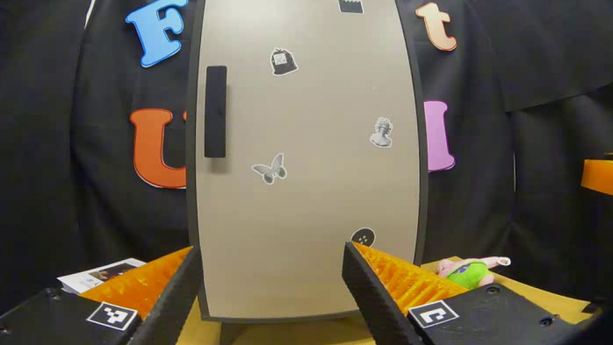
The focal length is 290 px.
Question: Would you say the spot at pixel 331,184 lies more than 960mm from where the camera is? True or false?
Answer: False

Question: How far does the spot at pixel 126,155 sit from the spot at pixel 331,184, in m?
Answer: I get 0.720m.

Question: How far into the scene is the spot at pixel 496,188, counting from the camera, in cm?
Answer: Approximately 97.3cm.

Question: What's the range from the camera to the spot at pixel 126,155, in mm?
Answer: Estimated at 782mm.

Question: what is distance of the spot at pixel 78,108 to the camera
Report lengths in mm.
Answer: Somewhere near 732mm.

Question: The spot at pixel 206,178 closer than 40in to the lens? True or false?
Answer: True

